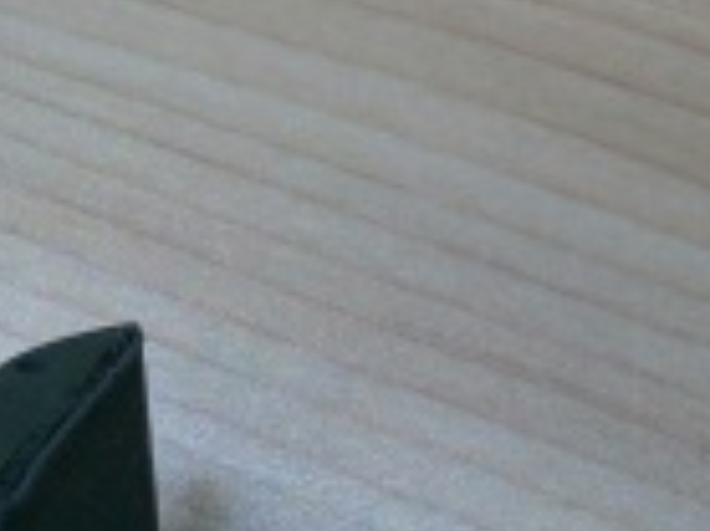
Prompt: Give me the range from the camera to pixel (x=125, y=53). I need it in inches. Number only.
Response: 5.5

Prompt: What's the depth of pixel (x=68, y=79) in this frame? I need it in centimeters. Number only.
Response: 13.8

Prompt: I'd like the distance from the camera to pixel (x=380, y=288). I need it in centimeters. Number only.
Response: 12.1

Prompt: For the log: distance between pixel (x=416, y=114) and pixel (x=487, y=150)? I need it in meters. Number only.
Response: 0.010

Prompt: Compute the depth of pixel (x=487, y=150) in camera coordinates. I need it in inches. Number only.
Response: 5.1

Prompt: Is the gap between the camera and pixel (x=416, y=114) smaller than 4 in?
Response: no

